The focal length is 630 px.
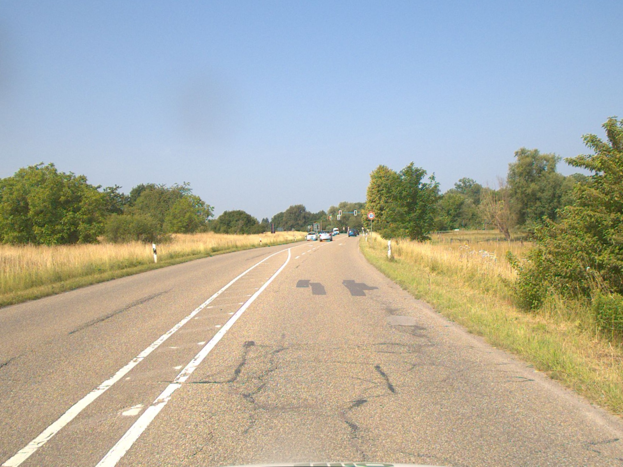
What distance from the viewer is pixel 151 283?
18570mm

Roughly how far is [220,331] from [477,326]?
4.02 metres

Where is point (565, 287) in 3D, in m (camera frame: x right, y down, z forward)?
(4.97, 1.02, 12.31)

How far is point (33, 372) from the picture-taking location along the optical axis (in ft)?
22.1

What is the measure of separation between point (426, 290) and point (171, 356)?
880cm

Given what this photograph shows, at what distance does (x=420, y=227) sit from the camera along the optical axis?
48308 millimetres

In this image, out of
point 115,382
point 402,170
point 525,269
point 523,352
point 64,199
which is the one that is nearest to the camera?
point 115,382

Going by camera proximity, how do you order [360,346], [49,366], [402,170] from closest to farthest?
[49,366]
[360,346]
[402,170]

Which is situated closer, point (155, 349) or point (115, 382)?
point (115, 382)

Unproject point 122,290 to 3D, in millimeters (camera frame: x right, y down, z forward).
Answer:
(-4989, 1433, 16554)

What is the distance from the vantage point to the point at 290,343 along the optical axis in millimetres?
8732

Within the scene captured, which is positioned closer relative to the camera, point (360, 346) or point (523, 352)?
point (523, 352)

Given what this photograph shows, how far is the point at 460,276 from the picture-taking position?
20.0 meters

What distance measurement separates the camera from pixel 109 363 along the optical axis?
23.8ft

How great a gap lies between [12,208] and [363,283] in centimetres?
4327

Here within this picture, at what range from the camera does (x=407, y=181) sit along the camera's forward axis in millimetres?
47608

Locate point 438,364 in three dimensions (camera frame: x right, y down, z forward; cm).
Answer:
(148, 147, 737)

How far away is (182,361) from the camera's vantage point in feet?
24.4

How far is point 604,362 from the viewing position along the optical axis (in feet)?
24.6

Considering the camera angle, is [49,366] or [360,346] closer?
[49,366]

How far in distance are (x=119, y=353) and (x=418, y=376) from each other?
3.66 m

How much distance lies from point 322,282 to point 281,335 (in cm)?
935

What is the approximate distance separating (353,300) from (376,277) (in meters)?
6.91
